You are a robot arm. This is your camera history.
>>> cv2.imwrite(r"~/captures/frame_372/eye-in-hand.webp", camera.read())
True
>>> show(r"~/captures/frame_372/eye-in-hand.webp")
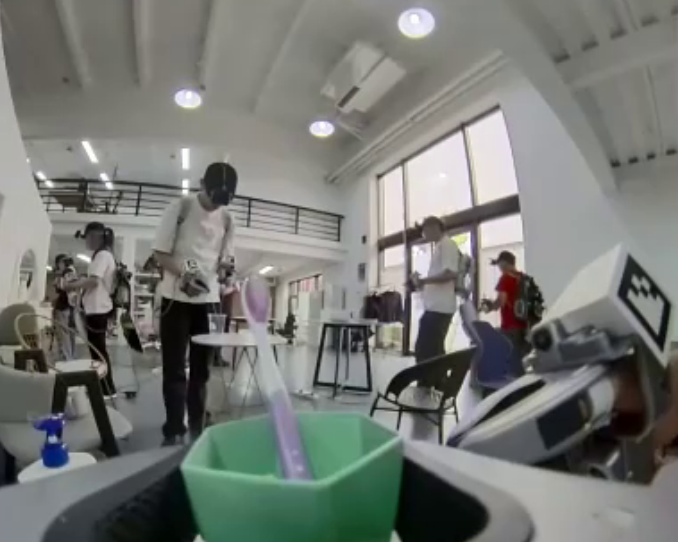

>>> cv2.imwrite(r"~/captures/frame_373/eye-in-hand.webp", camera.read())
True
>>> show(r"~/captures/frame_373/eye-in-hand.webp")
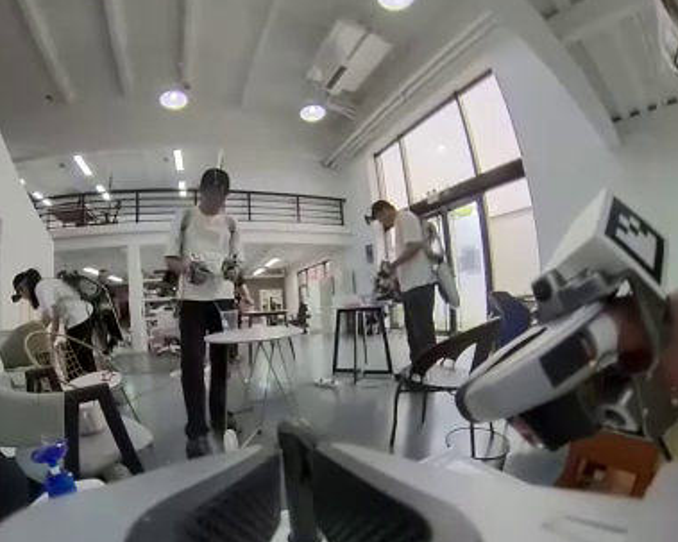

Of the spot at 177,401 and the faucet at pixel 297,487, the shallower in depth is the faucet at pixel 297,487.
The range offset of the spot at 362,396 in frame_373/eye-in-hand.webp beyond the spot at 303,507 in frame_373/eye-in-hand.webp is 6.2 ft.
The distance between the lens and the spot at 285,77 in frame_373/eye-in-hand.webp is 17.6 ft.
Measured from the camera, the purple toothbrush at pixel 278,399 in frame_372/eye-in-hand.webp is 0.4 ft away.
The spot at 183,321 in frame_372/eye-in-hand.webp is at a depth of 4.4 ft.
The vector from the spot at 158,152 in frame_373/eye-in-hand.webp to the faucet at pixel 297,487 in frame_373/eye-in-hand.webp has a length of 23.8 ft.
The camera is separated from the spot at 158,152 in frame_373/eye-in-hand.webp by 17.5 ft.
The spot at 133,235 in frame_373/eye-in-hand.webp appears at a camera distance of 15.4 ft.
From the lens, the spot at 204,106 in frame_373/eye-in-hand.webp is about 18.0 ft away.
